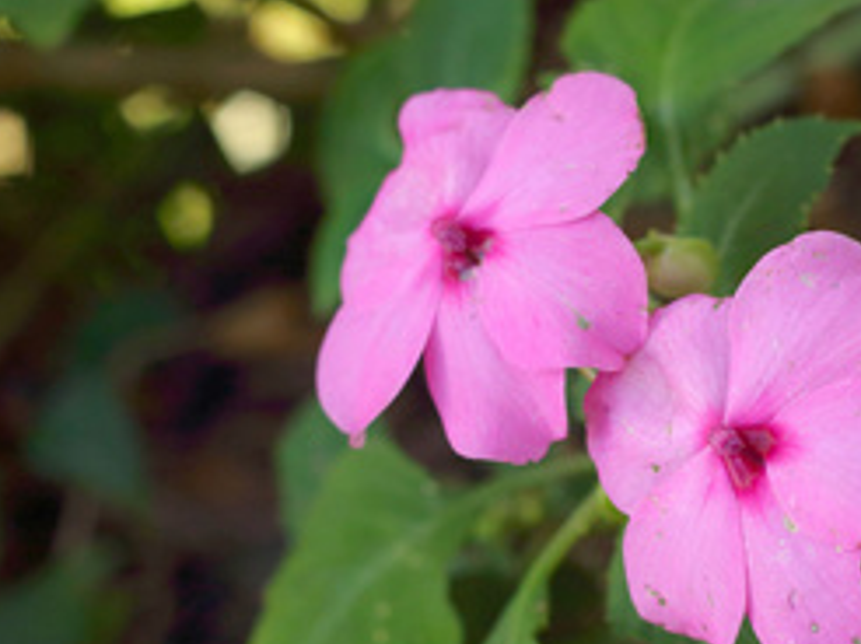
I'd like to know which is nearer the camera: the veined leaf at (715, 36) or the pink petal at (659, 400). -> pink petal
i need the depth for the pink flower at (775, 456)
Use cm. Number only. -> 22.5
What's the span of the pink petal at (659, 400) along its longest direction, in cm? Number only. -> 2.1
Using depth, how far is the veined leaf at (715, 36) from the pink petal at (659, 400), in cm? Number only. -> 7.7
